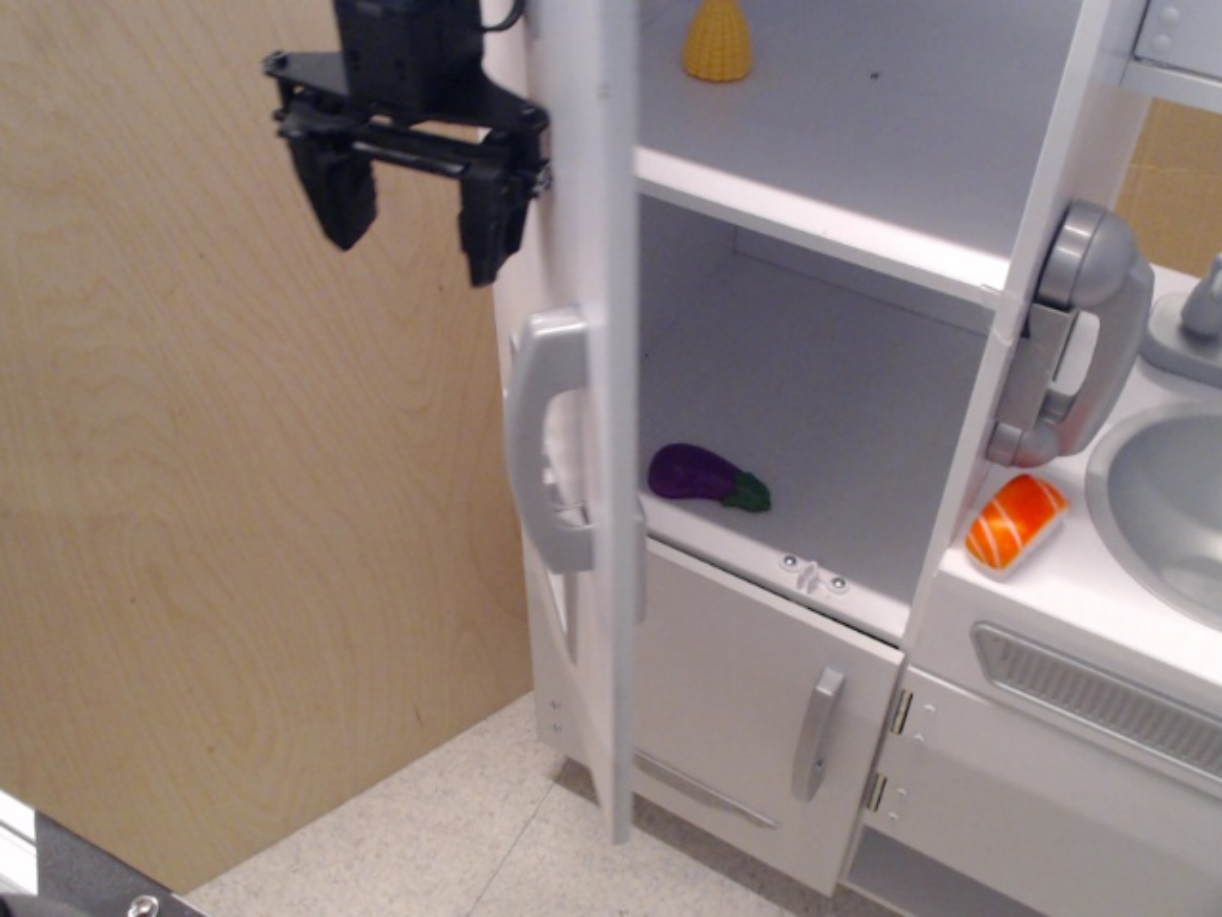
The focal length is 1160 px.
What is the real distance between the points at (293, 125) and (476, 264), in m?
0.08
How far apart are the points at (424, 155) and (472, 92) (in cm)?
2.7
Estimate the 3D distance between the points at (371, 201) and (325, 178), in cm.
3.4
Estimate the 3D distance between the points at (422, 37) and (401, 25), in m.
0.008
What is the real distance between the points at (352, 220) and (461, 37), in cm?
8.4
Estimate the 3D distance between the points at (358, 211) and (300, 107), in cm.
4.5
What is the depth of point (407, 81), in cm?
36.6
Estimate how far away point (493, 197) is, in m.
0.38
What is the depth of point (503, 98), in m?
0.38
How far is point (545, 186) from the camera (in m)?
0.39
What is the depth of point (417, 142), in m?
0.39
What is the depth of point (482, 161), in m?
0.38
